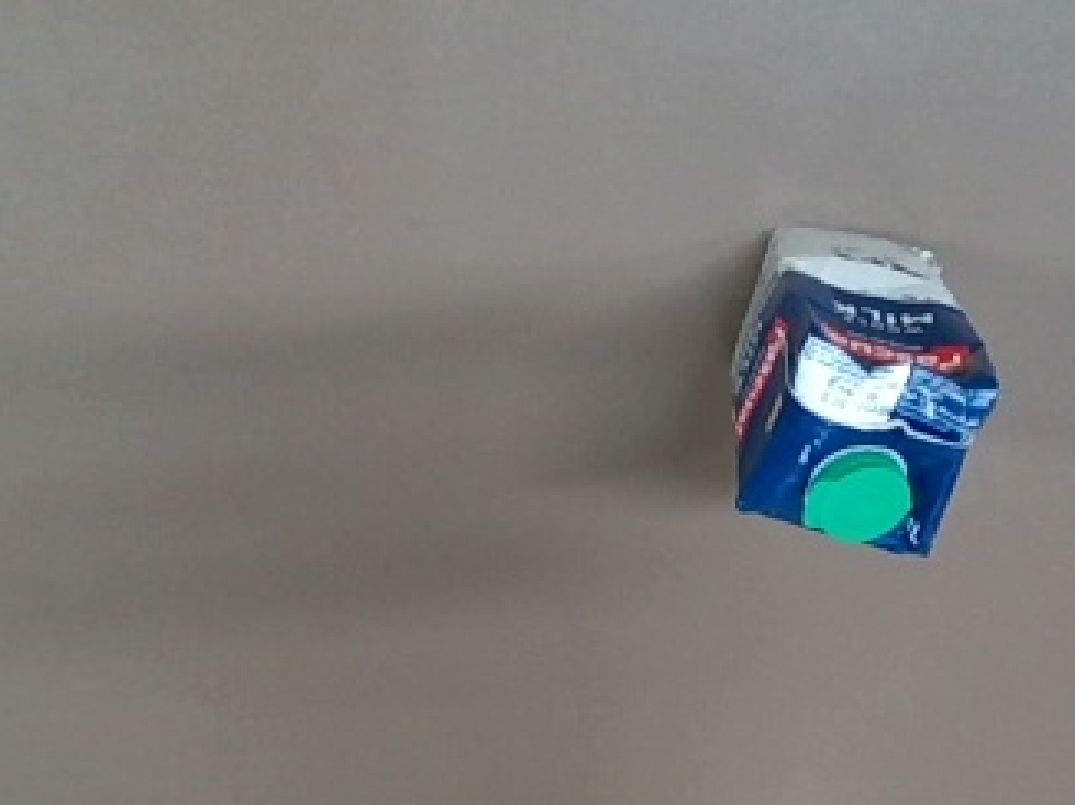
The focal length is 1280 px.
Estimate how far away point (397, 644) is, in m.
0.642
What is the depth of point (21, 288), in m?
0.589
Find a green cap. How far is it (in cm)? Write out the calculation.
Location: (862, 496)
Edge pixels: (806, 494), (911, 494)
Size in the image = 911 − 806 = 105 px
Real size ≈ 3.4 cm
Distance = focal length × real size / size in the image = 1280 × 3.4 / 105 = 41.4 cm
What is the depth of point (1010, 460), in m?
0.603
